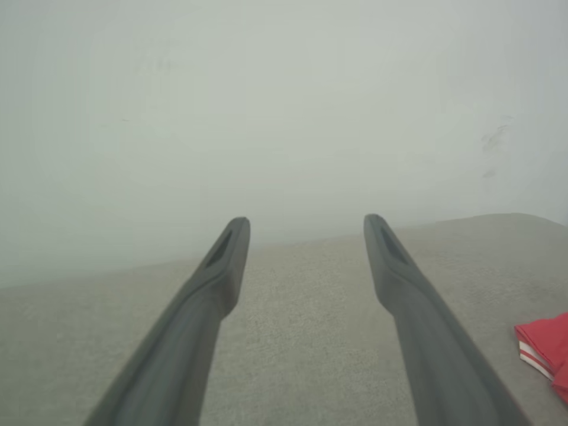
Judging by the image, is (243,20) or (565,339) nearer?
(565,339)

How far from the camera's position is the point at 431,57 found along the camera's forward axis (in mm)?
556

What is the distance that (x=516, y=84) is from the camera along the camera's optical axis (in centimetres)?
62.1

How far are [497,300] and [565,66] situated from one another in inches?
29.30

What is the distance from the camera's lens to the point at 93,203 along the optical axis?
0.551 meters

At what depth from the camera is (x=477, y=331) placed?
27.2cm

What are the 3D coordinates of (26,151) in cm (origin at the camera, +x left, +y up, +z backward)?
(40.9, 9.9, -49.7)

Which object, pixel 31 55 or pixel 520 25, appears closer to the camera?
pixel 31 55

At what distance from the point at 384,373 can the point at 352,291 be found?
10.6 cm

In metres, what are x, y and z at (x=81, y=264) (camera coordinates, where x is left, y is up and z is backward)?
(0.381, -0.096, -0.596)

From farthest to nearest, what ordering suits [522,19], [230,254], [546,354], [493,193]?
[493,193], [522,19], [546,354], [230,254]

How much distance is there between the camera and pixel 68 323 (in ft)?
1.073

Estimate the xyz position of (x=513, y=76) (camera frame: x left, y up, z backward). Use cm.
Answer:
(-54.5, 32.8, -60.9)

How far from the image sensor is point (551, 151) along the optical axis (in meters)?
0.729

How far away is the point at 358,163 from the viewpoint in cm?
61.8

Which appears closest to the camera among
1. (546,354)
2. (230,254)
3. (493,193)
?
(230,254)

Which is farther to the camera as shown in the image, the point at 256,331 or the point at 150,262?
the point at 150,262

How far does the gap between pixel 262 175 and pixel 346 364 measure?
0.405 m

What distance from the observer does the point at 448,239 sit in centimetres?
44.3

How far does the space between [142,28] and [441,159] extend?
0.647m

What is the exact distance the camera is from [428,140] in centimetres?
63.2

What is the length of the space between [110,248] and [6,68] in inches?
12.80

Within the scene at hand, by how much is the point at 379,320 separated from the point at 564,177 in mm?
939
